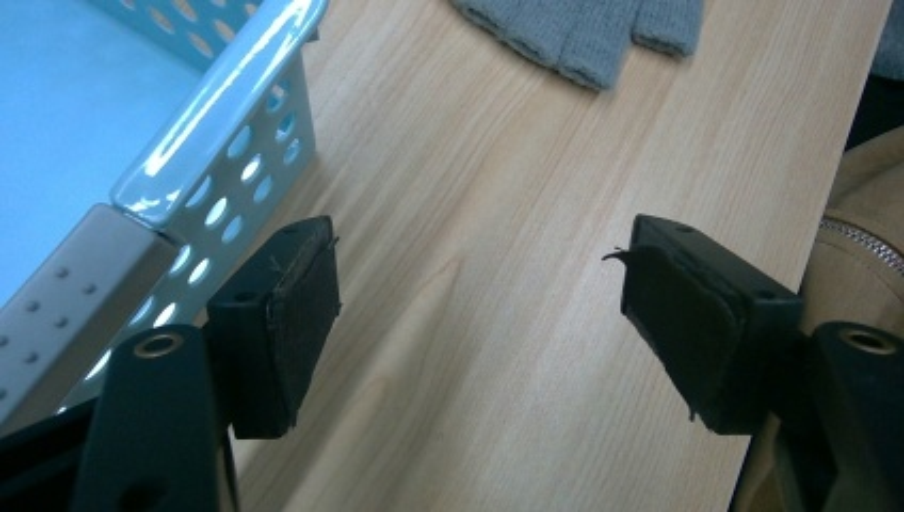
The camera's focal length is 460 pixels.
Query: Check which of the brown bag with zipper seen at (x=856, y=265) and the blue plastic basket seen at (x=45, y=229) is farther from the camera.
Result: brown bag with zipper
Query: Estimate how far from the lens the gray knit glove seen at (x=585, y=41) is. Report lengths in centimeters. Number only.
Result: 18.7
